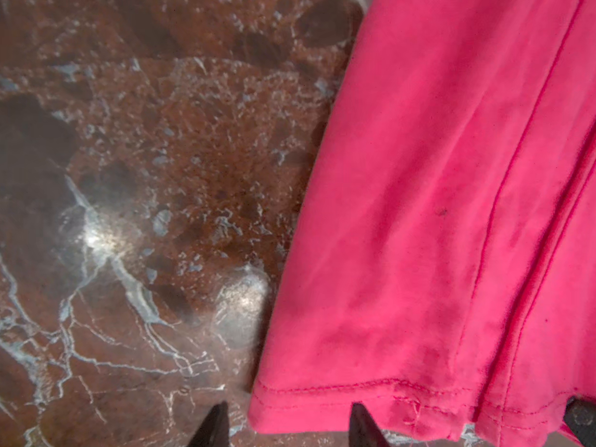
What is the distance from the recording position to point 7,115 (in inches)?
3.59

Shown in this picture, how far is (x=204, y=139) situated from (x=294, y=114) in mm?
31

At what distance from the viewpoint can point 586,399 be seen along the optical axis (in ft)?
0.586

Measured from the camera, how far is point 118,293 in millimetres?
113

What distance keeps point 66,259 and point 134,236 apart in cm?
2.3

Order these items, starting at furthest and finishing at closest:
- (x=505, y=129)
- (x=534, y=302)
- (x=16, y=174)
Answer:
1. (x=534, y=302)
2. (x=505, y=129)
3. (x=16, y=174)

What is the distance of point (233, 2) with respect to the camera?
0.098m

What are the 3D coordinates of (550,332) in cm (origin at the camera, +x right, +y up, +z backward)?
(11.8, -4.8, -15.4)

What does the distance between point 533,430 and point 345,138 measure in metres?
0.176

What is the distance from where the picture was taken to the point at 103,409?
0.405ft

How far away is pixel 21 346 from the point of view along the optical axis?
109 millimetres

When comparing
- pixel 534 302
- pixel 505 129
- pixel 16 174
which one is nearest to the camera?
pixel 16 174

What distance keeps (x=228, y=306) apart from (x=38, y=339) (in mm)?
67

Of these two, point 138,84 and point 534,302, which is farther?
point 534,302

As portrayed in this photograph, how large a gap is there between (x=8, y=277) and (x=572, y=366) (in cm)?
25.2

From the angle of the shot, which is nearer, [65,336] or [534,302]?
[65,336]

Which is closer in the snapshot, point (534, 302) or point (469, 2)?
point (469, 2)

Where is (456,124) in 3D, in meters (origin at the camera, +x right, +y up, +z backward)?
(0.054, 0.031, -0.113)

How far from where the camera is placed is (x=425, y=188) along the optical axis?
118 mm

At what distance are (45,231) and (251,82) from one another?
8.0 cm

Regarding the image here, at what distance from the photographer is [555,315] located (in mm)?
152

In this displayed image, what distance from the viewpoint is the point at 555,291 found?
14.7 cm

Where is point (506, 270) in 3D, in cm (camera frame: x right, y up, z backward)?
(8.8, -1.9, -13.9)
